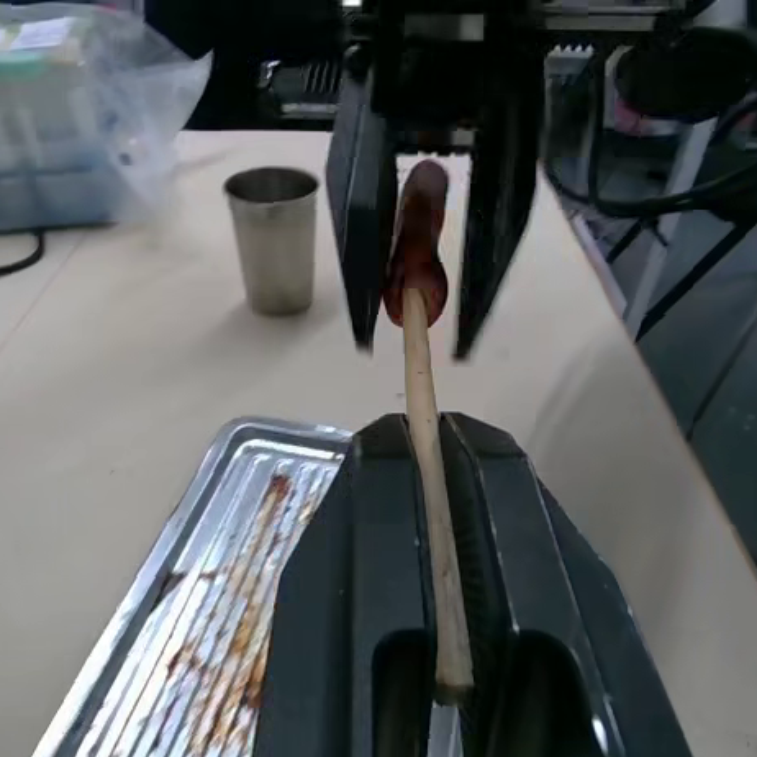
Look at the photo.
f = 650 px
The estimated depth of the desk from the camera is 14.8 inches.
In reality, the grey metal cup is 2.0 inches wide.
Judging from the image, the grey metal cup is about 3.9 inches long.
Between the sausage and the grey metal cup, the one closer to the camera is the sausage.
